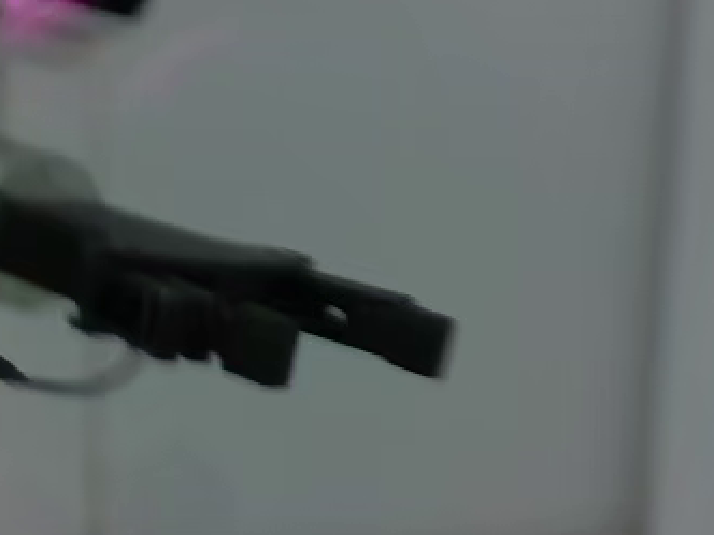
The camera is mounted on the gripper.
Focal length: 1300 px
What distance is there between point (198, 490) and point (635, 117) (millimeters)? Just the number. 379
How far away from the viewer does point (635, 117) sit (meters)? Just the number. 0.884
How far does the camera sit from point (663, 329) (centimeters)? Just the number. 90.9
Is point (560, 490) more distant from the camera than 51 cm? Yes
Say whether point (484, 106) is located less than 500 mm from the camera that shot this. No
